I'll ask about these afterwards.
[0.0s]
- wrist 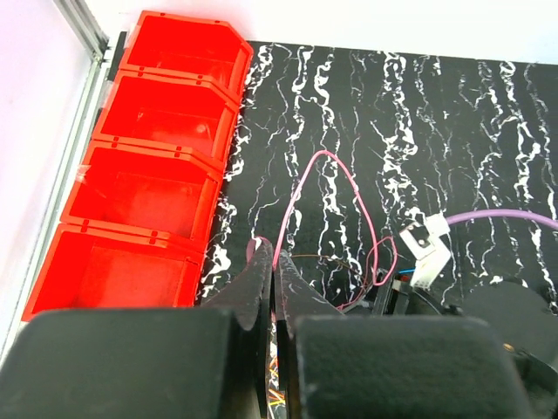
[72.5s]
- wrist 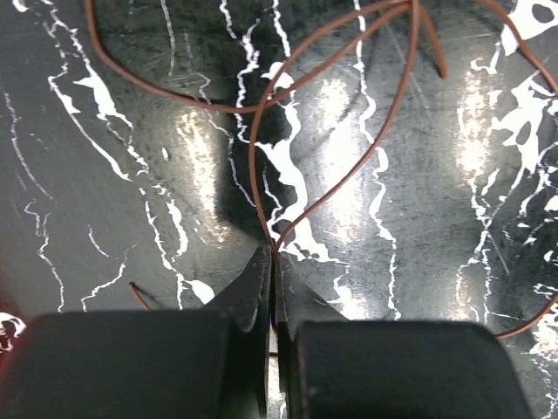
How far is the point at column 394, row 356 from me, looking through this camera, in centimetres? 3.2 cm.
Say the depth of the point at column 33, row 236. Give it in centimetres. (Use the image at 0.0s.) 52.6 cm.
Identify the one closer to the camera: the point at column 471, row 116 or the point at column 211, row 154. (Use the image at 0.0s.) The point at column 211, row 154.
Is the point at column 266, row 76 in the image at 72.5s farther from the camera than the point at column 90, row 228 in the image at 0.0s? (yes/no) No.
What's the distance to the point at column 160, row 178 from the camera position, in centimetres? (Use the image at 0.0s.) 52.7 cm.
